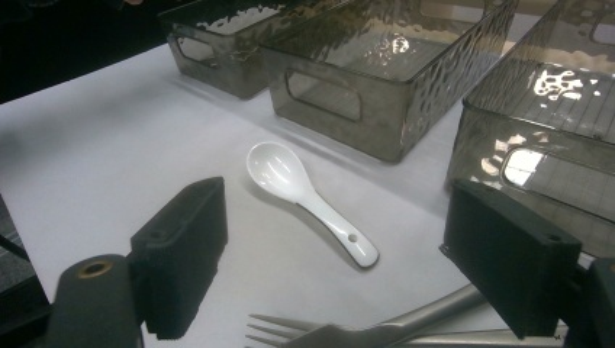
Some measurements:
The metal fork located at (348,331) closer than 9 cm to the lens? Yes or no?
No
